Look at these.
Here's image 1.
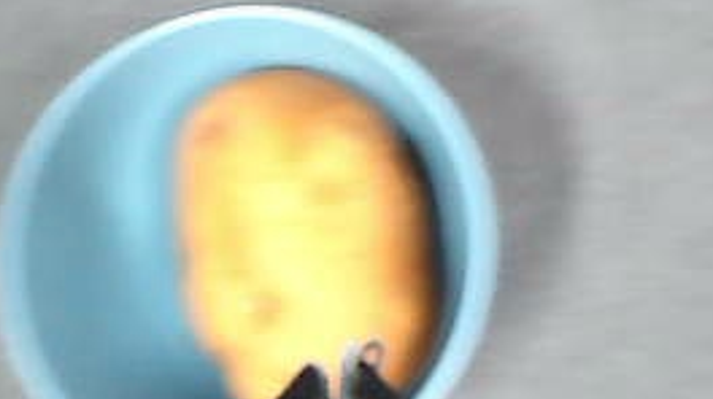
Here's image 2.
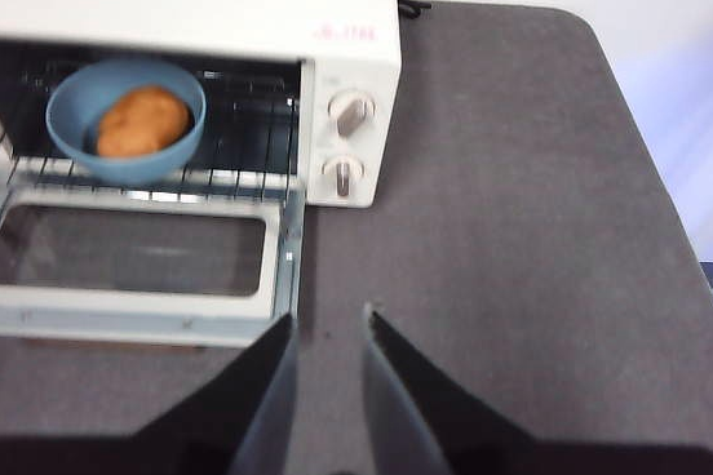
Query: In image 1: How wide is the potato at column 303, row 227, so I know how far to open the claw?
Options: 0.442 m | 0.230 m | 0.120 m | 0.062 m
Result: 0.062 m
